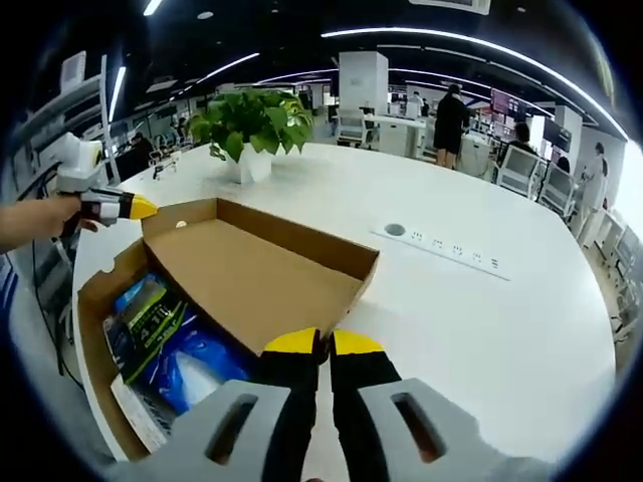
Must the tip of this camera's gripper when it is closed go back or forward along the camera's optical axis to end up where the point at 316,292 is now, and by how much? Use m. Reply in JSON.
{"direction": "forward", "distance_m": 0.073}

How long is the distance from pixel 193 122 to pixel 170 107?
6.63 meters

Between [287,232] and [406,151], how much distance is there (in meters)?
2.98

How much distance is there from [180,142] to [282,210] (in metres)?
6.12

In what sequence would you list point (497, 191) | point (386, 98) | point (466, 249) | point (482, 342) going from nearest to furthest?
point (482, 342) → point (466, 249) → point (497, 191) → point (386, 98)

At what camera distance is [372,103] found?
432.9 centimetres

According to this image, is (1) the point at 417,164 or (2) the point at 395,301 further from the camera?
(1) the point at 417,164

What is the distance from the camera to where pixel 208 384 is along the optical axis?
13.0 cm

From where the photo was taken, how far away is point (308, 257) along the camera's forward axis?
9.86 inches

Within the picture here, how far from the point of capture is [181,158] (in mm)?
1127

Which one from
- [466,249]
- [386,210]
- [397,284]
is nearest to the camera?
[397,284]

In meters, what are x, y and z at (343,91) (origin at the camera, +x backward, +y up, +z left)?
(-4.463, 3.716, -0.533)

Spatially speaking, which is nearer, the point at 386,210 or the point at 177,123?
the point at 386,210

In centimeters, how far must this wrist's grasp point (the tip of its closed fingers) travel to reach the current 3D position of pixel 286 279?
9.8

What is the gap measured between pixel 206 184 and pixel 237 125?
0.901ft

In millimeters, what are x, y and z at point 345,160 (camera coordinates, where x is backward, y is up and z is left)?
(-769, 296, -87)

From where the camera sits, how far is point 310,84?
495.5 centimetres

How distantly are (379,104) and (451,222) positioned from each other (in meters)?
5.26

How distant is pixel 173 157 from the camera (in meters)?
0.93

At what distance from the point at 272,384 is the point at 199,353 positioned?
13.2cm

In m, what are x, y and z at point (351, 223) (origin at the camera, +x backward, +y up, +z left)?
(-0.409, 0.027, -0.056)

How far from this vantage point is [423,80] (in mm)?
4457

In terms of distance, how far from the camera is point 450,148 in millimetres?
2047

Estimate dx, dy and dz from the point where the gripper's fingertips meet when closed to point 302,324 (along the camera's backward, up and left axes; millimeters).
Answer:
(-32, -15, 27)

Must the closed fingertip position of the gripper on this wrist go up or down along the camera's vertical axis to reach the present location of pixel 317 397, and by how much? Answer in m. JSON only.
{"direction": "down", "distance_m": 0.100}

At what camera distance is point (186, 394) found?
0.12 metres

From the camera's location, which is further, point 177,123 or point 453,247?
point 177,123
